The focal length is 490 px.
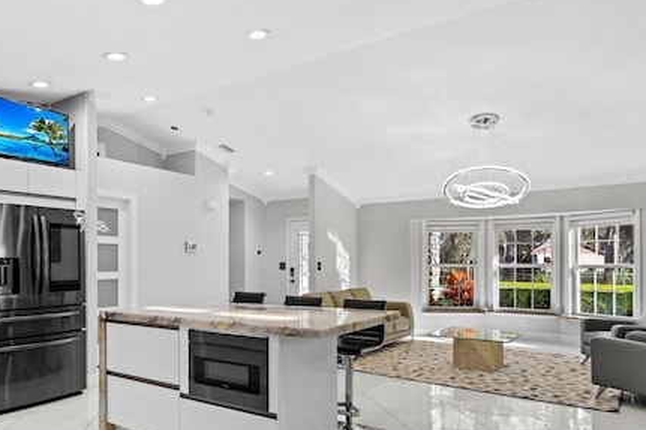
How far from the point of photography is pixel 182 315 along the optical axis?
2.82 m

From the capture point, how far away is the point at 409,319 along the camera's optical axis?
7.08m

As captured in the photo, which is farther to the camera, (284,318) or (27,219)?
(27,219)

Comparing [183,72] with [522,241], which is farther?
[522,241]

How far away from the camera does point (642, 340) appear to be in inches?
190

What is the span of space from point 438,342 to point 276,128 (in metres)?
3.91

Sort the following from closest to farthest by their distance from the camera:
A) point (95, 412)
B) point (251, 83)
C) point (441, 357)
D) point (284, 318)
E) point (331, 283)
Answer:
point (284, 318) < point (95, 412) < point (251, 83) < point (441, 357) < point (331, 283)

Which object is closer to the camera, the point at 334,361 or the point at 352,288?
the point at 334,361

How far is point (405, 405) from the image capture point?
4046 millimetres

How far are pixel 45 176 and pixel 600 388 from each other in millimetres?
5234

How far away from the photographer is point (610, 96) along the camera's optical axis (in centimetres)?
491

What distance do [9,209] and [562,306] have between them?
7.38 meters

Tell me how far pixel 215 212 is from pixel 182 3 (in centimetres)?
420

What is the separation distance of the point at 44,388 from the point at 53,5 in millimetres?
2927

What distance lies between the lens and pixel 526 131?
572 cm

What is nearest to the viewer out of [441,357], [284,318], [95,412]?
[284,318]

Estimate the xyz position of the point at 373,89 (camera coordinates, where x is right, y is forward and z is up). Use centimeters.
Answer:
(50, 503, 125)

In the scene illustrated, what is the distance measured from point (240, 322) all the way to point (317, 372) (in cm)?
55

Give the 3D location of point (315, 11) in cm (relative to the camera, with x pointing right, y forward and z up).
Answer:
(-6, 323, 129)

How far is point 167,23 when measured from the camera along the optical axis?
10.5 ft

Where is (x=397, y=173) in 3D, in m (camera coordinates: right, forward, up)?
(1.09, 7.39, 0.61)

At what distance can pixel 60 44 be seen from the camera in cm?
338

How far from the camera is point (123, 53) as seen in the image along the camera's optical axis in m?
3.65
